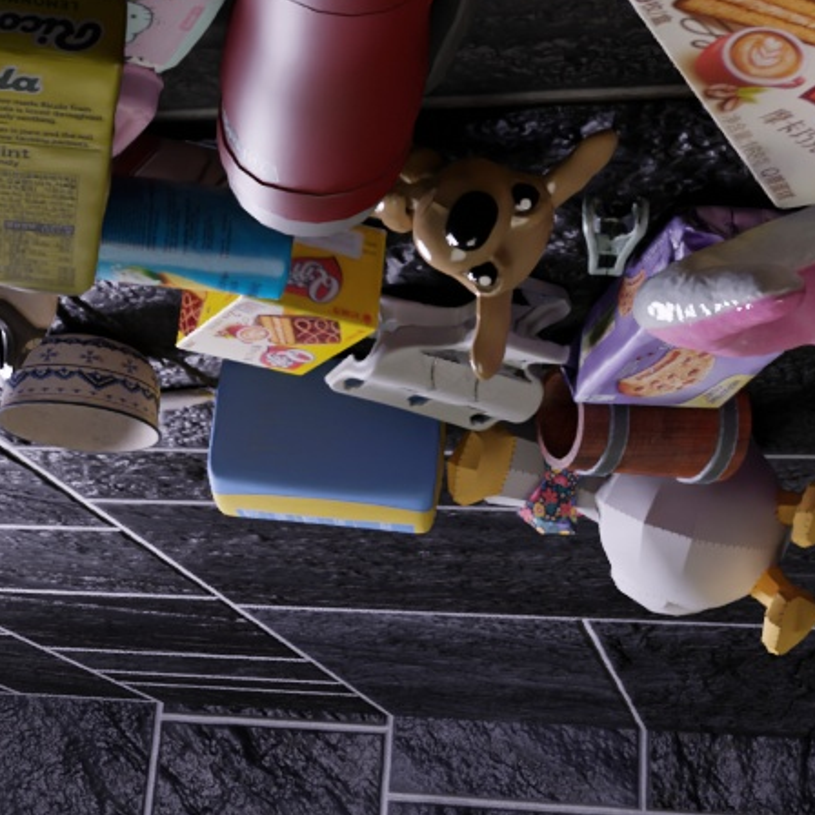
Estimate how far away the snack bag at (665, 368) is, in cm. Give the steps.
Edges: (571, 355), (776, 355)
True size ~ 11.3 cm
Size in the image = 776 - 571 = 205 px
Focal length ~ 1670 px
Depth = focal length * true size / size in the image = 1670 * 11.3 / 205 = 92.1 cm
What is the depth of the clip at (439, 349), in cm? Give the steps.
Edges: (325, 376), (567, 349)
True size ~ 14.9 cm
Size in the image = sqrt((567 - 325)**2 + (376 - 349)**2) = 244 px
Depth = focal length * true size / size in the image = 1670 * 14.9 / 244 = 102.0 cm
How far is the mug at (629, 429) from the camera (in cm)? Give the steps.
Edges: (533, 420), (750, 446)
True size ~ 13.9 cm
Size in the image = sqrt((750 - 533)**2 + (446 - 420)**2) = 219 px
Depth = focal length * true size / size in the image = 1670 * 13.9 / 219 = 106.0 cm
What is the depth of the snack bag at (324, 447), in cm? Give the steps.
Edges: (210, 436), (442, 464)
True size ~ 16.7 cm
Size in the image = sqrt((442 - 210)**2 + (464 - 436)**2) = 234 px
Depth = focal length * true size / size in the image = 1670 * 16.7 / 234 = 119.2 cm
